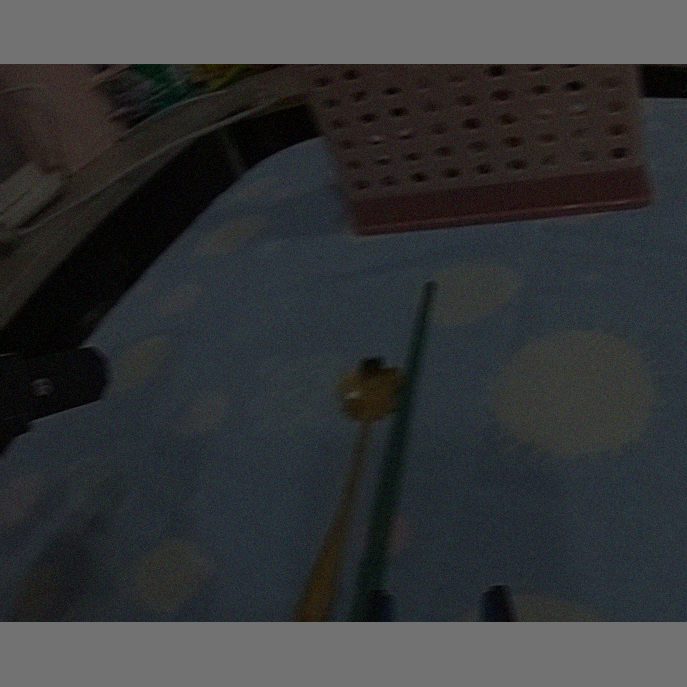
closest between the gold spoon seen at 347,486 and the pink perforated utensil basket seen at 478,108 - the gold spoon
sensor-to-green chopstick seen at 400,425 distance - 8.5 inches
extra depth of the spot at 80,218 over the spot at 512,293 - 7.8 inches
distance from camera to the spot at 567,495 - 6.5 inches
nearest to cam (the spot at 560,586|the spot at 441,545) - the spot at 560,586
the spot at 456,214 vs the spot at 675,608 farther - the spot at 456,214
